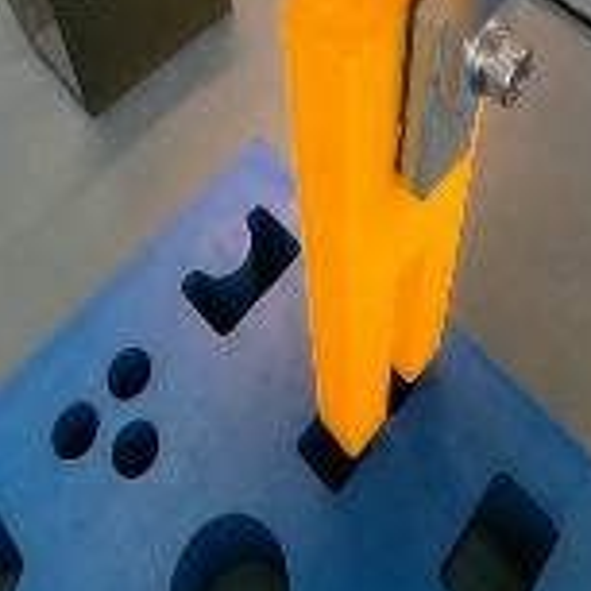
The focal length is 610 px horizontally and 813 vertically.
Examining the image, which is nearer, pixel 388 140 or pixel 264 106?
pixel 388 140

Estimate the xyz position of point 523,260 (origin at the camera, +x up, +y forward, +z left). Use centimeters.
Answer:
(1.5, 33.2, -12.9)

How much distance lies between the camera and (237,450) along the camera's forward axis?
0.811 feet

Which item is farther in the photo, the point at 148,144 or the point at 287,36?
the point at 148,144

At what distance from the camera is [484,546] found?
0.890 feet

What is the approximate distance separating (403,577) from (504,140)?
0.23 meters

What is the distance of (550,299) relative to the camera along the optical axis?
0.32 meters

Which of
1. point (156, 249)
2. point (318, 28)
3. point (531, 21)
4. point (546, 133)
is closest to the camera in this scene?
point (318, 28)

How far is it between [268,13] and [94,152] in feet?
0.47

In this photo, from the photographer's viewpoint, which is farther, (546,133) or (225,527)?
(546,133)

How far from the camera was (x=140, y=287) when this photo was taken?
0.28 m

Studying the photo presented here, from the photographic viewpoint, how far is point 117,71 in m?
0.40

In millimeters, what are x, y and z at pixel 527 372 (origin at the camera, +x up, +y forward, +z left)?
(-30, 304, -119)

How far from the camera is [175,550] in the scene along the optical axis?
9.17 inches

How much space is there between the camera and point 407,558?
0.735 ft

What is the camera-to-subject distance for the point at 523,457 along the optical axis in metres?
0.23

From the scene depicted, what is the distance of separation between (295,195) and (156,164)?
122 millimetres

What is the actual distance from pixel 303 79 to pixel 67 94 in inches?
13.22

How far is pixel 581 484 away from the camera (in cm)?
22.9

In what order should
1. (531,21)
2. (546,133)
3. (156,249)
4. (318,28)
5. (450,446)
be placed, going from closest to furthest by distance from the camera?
(318,28)
(450,446)
(156,249)
(546,133)
(531,21)

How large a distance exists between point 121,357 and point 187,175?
12.9 centimetres

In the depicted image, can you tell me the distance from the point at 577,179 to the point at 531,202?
1.33 inches

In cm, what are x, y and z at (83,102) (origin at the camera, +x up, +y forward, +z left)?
(9.6, 40.8, 14.0)
